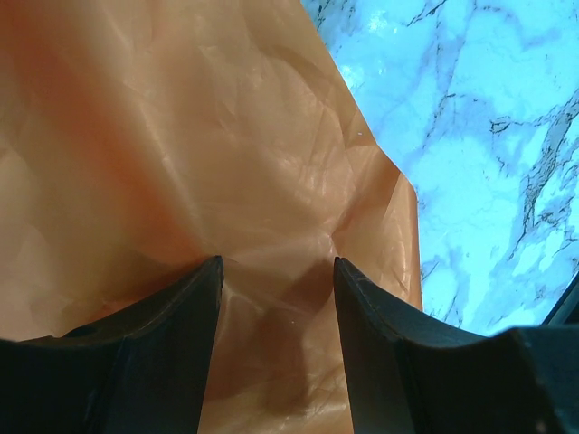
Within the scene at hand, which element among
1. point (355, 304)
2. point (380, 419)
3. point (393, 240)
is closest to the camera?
point (380, 419)

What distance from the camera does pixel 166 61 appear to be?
124 millimetres

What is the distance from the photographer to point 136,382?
0.223 feet

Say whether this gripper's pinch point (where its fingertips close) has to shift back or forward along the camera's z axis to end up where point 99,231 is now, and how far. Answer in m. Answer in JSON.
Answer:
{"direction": "back", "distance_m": 0.024}

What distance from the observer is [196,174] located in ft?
0.440

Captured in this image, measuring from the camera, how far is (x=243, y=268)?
147 millimetres

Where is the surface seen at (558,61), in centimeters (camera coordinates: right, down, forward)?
(14.0, -8.4, 18.4)

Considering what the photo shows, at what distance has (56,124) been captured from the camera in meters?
0.115

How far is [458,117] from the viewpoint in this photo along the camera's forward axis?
17.5 centimetres

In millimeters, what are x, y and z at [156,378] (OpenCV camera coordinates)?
(-30, 35, 78)

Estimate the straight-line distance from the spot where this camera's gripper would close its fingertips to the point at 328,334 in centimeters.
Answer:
4.3

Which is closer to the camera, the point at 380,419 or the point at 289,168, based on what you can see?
the point at 380,419

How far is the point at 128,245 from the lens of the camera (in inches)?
5.09

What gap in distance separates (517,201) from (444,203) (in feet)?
0.167

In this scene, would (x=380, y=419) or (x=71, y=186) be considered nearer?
(x=380, y=419)

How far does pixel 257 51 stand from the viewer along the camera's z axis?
134mm

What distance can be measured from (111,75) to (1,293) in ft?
0.267

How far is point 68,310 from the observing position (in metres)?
0.127

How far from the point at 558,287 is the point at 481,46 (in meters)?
0.165

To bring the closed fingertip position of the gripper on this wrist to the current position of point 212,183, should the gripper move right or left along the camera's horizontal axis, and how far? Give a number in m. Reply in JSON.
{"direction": "left", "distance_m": 0.024}

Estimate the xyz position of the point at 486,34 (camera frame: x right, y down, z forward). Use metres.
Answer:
(0.093, -0.089, 0.167)

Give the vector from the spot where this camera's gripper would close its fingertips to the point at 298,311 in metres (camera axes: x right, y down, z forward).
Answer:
(0.010, 0.021, 0.008)

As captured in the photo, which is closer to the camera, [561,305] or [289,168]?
[289,168]

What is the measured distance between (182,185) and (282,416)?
110 millimetres

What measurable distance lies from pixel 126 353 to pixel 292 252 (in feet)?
0.305

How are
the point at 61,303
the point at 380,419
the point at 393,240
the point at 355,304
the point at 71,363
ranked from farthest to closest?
the point at 393,240 → the point at 61,303 → the point at 355,304 → the point at 380,419 → the point at 71,363

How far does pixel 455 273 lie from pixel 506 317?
0.058 m
